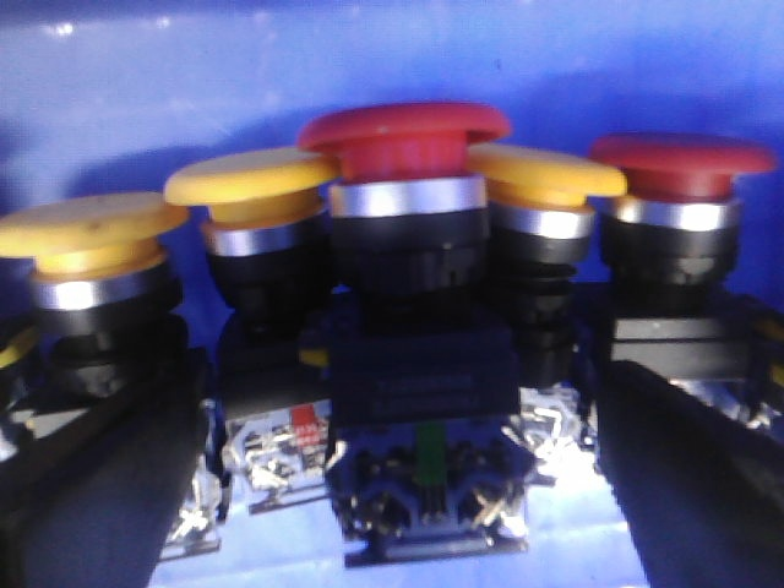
1. To pass between the red-capped push button @ (418, 140) and the yellow-orange domed button @ (254, 189) without going around either, which side of the red-capped push button @ (418, 140) should the fingers skim past, right or left?
Left.
2. Moving sideways, through which edge could the yellow-orange domed button @ (254, 189) leave the frame only after the longer trip: right or left?
Right.
